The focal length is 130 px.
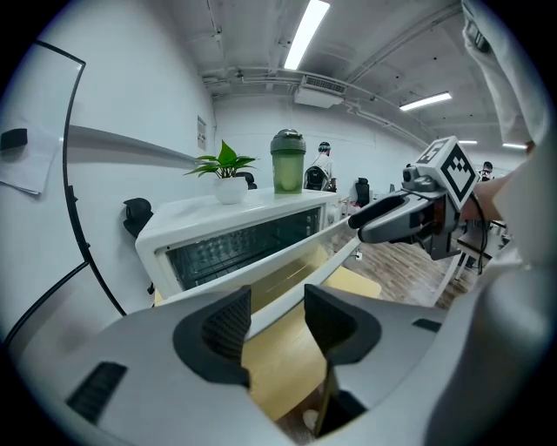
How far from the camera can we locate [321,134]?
9.411 feet

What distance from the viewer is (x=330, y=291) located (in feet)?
0.248

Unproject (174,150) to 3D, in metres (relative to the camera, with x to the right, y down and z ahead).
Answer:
(-1.178, -0.817, 1.177)

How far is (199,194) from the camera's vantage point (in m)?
2.212

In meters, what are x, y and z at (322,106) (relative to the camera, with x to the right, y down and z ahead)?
(1.122, -2.814, 2.522)

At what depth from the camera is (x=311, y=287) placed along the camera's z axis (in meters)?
0.087

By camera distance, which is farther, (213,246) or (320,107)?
(320,107)

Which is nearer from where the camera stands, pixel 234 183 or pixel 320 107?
pixel 234 183

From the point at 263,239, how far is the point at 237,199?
0.325m

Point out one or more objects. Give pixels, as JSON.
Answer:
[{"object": "oven door", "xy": [287, 252]}]

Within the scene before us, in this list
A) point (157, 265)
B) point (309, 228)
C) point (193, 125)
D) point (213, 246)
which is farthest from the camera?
point (193, 125)

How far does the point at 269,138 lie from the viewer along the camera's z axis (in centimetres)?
273.1

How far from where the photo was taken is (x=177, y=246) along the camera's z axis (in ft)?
0.443

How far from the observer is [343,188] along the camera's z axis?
3.356 meters

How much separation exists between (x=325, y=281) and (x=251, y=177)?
2.033 meters

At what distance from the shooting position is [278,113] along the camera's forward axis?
2.578 m

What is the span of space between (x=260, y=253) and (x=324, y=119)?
147.81 inches

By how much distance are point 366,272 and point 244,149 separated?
3228mm
